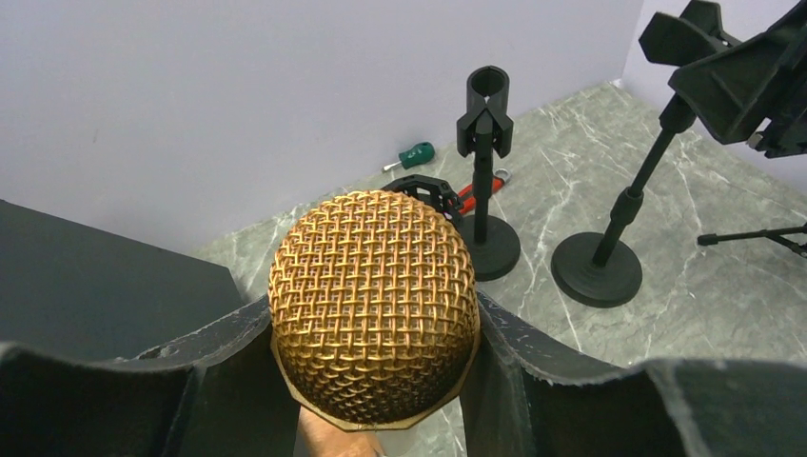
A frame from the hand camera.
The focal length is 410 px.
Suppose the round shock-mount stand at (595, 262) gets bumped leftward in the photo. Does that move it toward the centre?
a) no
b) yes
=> b) yes
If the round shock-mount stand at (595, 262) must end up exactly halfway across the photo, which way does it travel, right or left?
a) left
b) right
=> a) left
